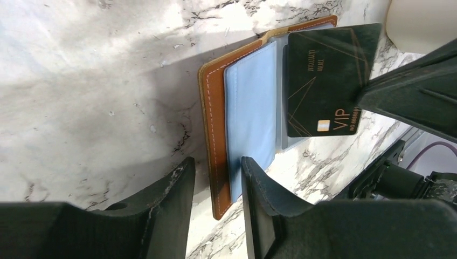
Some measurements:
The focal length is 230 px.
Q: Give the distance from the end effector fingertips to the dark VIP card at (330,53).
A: 10.0 centimeters
